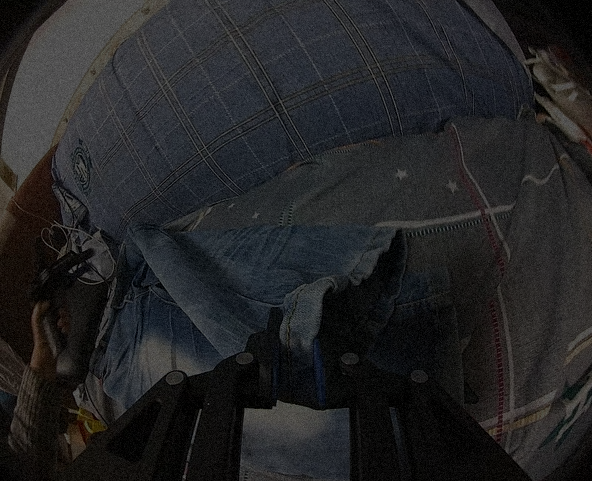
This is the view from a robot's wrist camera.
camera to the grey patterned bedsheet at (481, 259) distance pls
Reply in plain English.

The grey patterned bedsheet at (481, 259) sits about 14.3 cm away.

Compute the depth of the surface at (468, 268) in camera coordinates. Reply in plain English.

The depth is 14.5 cm.

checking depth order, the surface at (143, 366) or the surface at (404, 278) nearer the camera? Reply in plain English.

That's the surface at (404, 278).

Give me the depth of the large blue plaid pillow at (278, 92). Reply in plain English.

27.1 cm.

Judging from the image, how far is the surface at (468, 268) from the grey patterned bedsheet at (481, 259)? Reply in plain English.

It's about 1.6 cm.

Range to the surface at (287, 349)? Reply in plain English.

9.7 cm.

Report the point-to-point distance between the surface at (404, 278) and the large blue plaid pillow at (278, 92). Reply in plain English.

~29.5 cm

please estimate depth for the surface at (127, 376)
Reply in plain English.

Looks like 25.4 cm.

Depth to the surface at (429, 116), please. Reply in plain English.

I'd say 25.2 cm.

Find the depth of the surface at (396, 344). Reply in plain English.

Approximately 14.0 cm.

